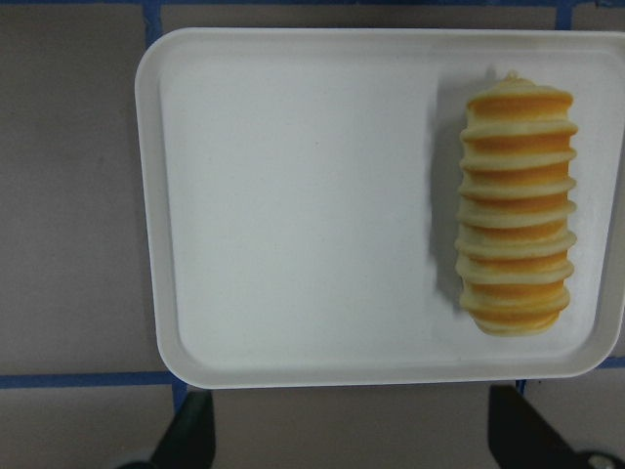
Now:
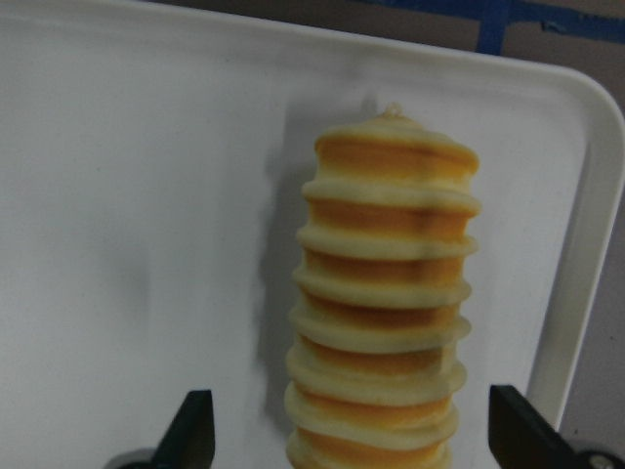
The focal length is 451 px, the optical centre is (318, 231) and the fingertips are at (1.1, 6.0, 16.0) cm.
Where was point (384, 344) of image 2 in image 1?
[531, 220]
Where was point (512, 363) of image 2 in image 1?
[595, 232]
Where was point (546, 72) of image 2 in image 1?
[605, 36]
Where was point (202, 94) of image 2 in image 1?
[382, 82]
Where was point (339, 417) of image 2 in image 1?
[506, 271]
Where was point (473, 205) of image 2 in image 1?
[575, 127]
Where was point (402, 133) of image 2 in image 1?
[530, 89]
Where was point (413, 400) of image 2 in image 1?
[552, 251]
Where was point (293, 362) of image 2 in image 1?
[465, 245]
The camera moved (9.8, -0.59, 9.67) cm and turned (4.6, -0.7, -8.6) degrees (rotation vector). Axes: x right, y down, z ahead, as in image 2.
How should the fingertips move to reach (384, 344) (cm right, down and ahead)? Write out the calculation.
Same point in image 1: (531, 220)
Lens distortion: small
With the camera's turn undone = (531, 220) rotated by (-4.6, 0.7, 8.6) degrees = (535, 289)
Disparity in x = 535 − 384 = 151 px
Pixels from centre = 535 − 318 = 217 px
Depth = (focal length × move right − pixels from centre × move ahead) / disparity = (451 × 9.8 − 217 × 9.67) / 151 = (4419.8 − 2098.39) / 151 = 2321.41 / 151 = 15.4 cm
Right of the camera = (x − centre x) × depth / focal length = (384 − 318) × 15.4 / 451 = 2.3 cm
Down from the camera = (y − centre y) × depth / focal length = (344 − 231) × 15.4 / 451 = 3.9 cm
Offset = (right, down, depth) − fingertips = (2.3, 3.9, 15.4) − (1.1, 6.0, 16.0) = (1.2, -2.1, -0.6) cm
Between the fingers? no
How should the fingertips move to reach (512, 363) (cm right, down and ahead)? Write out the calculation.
Same point in image 1: (595, 232)
Lens distortion: small
With the camera's turn undone = (595, 232) rotated by (-4.6, 0.7, 8.6) degrees = (599, 311)
Disparity in x = 599 − 512 = 87 px
Pixels from centre = 599 − 318 = 281 px
Depth = (focal length × move right − pixels from centre × move ahead) / disparity = (451 × 9.8 − 281 × 9.67) / 87 = (4419.8 − 2717.27) / 87 = 1702.53 / 87 = 19.6 cm
Right of the camera = (x − centre x) × depth / focal length = (512 − 318) × 19.6 / 451 = 8.4 cm
Down from the camera = (y − centre y) × depth / focal length = (363 − 231) × 19.6 / 451 = 5.7 cm
Offset = (right, down, depth) − fingertips = (8.4, 5.7, 19.6) − (1.1, 6.0, 16.0) = (7.3, -0.3, 3.6) cm
Between the fingers? no
